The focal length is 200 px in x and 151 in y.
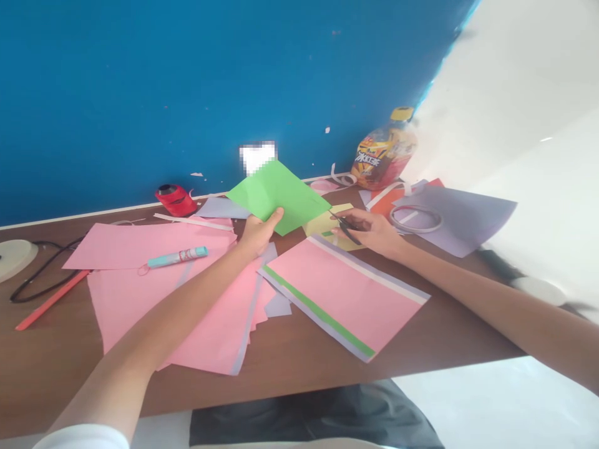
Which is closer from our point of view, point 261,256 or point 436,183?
point 261,256

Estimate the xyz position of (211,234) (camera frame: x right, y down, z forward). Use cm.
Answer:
(-19.1, 3.0, 39.4)

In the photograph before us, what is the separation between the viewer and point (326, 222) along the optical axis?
424mm

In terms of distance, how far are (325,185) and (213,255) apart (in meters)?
0.348

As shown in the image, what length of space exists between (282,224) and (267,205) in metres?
0.058

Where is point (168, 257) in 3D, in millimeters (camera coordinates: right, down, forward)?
(-244, 82, 329)

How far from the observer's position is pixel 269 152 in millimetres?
400

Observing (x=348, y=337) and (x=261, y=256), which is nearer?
(x=348, y=337)

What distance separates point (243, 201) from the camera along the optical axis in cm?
33.0

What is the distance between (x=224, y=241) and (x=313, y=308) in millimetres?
227

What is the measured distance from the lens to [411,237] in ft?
1.354

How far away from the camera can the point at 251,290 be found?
1.036ft

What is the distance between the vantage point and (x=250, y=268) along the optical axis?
343mm

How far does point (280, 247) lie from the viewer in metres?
0.383

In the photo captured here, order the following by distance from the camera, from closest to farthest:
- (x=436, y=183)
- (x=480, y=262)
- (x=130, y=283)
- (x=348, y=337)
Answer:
1. (x=348, y=337)
2. (x=130, y=283)
3. (x=480, y=262)
4. (x=436, y=183)

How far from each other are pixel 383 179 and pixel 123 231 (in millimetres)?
596

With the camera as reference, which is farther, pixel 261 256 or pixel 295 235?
pixel 295 235

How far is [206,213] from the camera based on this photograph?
44.4 cm

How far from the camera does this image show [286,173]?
13.17 inches

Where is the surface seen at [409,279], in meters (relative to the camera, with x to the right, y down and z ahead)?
(0.166, 0.113, 0.339)

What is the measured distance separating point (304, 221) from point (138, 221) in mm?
400

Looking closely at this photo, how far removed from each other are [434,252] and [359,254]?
0.421 ft

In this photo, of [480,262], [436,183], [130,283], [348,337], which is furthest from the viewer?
[436,183]
